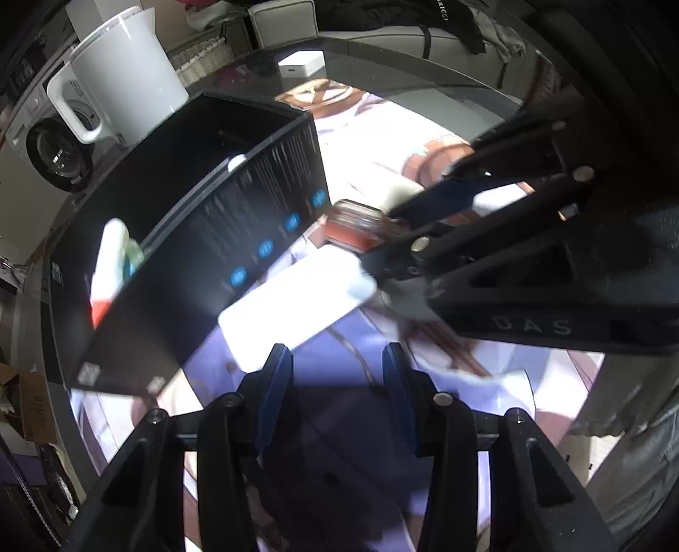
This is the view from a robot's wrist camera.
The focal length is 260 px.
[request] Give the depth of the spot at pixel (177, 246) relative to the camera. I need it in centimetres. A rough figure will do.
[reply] about 9 centimeters
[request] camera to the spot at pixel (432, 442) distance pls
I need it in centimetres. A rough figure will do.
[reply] about 6 centimeters
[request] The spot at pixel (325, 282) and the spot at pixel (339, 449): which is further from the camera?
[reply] the spot at pixel (325, 282)
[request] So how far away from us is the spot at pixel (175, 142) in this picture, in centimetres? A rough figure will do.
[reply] about 15 centimeters
